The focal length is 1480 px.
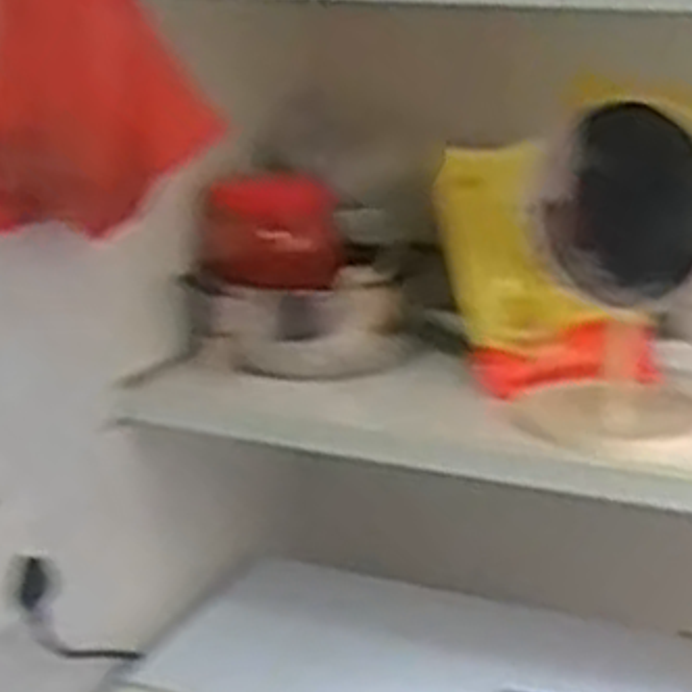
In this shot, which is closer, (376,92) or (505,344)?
(505,344)

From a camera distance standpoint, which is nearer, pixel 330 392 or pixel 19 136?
pixel 19 136

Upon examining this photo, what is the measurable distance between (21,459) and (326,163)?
38.7 cm

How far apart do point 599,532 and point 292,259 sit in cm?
38.7

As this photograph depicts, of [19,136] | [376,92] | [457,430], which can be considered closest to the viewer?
[19,136]

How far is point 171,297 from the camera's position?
3.474 ft

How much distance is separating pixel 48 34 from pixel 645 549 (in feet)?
2.374

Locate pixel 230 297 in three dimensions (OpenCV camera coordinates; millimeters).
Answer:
(-85, -36, 1084)

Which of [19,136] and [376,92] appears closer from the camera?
[19,136]

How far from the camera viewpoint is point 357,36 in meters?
1.310

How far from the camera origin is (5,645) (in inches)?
36.86

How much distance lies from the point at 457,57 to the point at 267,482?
17.39 inches

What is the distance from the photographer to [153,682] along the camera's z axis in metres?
1.096

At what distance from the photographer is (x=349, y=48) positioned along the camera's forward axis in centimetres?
131.1

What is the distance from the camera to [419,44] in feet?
4.418

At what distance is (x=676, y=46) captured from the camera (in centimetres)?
130.4

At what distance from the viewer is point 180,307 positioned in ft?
3.563

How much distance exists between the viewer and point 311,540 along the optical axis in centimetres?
127.1

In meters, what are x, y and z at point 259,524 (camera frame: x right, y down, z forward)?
(-0.072, 0.149, 1.227)

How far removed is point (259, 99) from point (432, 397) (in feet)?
1.179

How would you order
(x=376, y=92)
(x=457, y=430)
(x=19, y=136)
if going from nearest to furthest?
(x=19, y=136) < (x=457, y=430) < (x=376, y=92)

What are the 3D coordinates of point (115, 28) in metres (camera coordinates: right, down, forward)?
(-0.128, -0.175, 0.824)

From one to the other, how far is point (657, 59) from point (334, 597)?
0.545m
